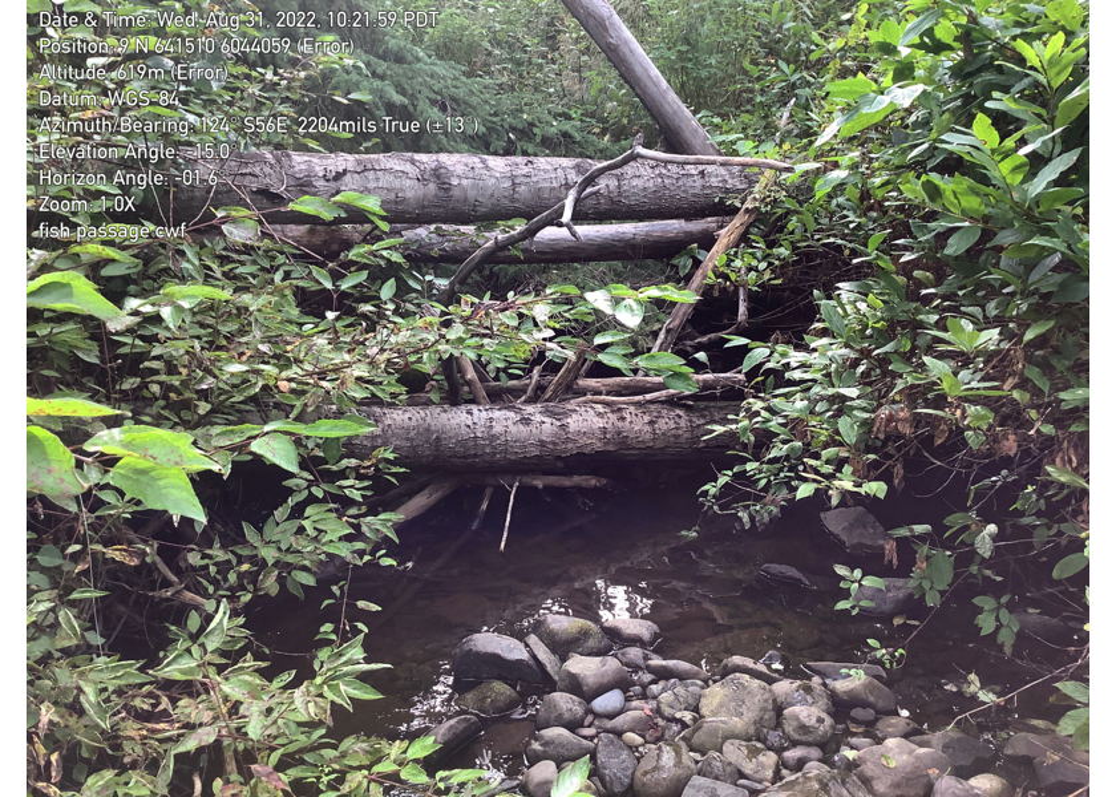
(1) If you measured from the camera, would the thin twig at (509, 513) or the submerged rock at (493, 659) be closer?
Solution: The submerged rock
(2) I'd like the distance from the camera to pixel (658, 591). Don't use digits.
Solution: Eight feet
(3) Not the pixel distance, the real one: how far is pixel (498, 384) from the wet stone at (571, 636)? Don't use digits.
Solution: Three feet
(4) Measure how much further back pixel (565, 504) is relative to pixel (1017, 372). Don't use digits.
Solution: Five feet
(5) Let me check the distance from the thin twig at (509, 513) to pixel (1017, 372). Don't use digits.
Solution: Five feet
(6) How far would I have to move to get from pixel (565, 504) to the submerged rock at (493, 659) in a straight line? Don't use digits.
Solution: Three feet
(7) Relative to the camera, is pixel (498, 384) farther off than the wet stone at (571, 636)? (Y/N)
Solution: Y
